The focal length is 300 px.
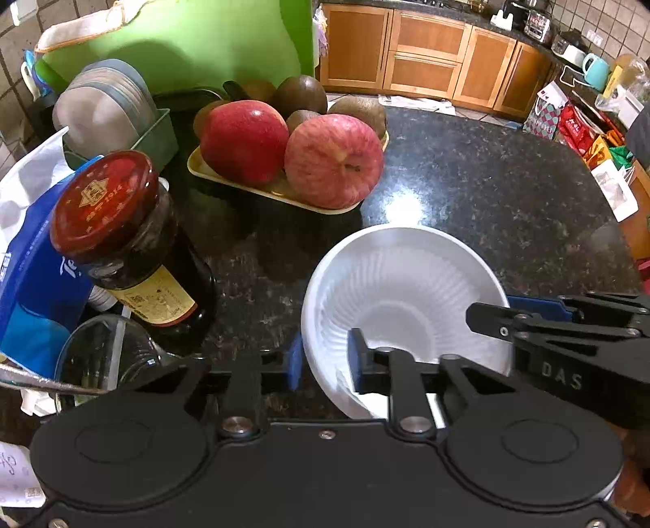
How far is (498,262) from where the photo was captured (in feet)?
0.827

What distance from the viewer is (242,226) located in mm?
261

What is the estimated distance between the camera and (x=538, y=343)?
0.338 feet

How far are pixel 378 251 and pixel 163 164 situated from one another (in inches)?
10.48

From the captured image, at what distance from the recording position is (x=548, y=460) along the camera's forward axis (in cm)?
3.8

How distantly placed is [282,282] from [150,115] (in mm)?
229

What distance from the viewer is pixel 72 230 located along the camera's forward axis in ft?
0.338

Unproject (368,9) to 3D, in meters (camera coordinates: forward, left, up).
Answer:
(1.506, -0.271, 1.752)

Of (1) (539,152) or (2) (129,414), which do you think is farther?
(1) (539,152)

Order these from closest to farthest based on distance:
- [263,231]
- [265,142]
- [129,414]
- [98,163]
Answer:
[129,414], [98,163], [265,142], [263,231]

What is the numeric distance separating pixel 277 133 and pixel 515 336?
0.735 feet

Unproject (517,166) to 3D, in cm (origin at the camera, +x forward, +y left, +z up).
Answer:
(32.5, -24.6, 12.9)

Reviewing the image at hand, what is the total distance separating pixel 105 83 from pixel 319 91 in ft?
0.763

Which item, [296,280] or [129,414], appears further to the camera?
[296,280]

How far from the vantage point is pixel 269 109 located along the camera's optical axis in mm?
233

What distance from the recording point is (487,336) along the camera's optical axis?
0.167m

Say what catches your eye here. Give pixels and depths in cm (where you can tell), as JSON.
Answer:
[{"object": "red-lidded dark jar", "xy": [130, 244], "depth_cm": 11.7}, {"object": "dark granite counter", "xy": [508, 195], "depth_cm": 29.7}, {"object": "white ribbed disposable bowl", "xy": [402, 293], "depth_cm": 20.4}, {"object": "green cutting board", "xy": [183, 41], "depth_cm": 25.9}, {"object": "green rack", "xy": [157, 141], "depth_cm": 27.3}, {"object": "glass", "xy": [106, 358]}]

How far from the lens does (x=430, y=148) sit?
326 mm
